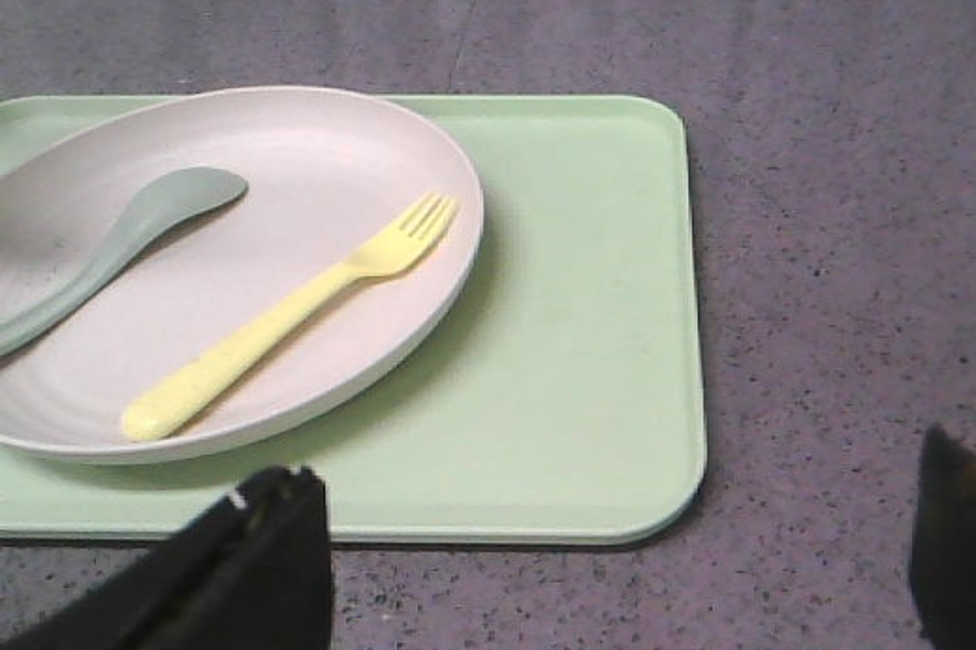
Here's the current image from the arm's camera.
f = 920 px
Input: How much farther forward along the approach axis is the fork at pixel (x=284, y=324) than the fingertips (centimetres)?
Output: 24.3 cm
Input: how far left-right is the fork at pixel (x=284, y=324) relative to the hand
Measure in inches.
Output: Left 5.1 in
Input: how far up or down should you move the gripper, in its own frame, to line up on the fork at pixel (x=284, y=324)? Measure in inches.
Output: Down 3.1 in
